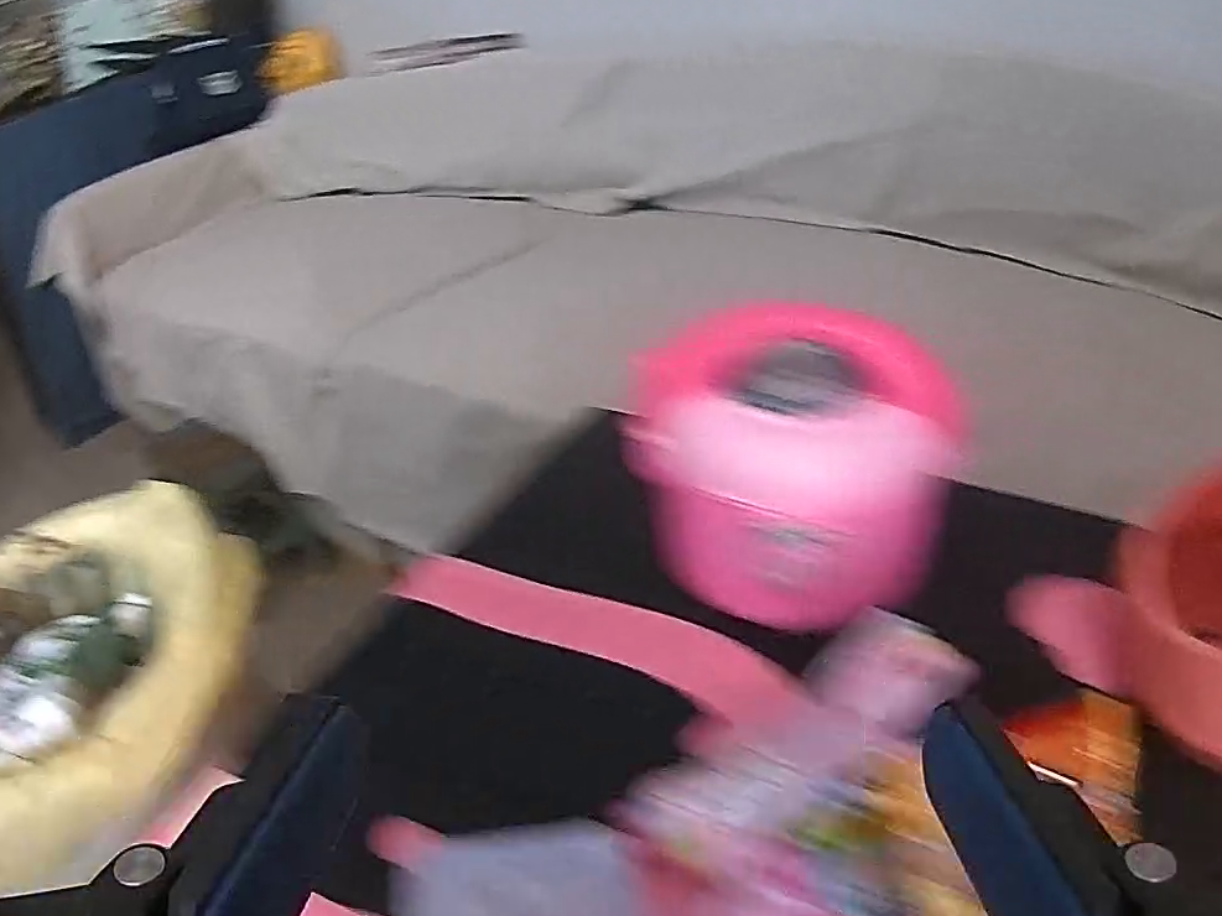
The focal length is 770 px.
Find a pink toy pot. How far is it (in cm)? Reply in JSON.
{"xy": [791, 482], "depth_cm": 25.4}
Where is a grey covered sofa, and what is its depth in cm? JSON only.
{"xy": [708, 238], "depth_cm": 98.2}
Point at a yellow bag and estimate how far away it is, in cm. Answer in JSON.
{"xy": [65, 745], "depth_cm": 23.4}
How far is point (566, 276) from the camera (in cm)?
92.6
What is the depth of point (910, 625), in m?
0.255
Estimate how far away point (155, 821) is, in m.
0.243
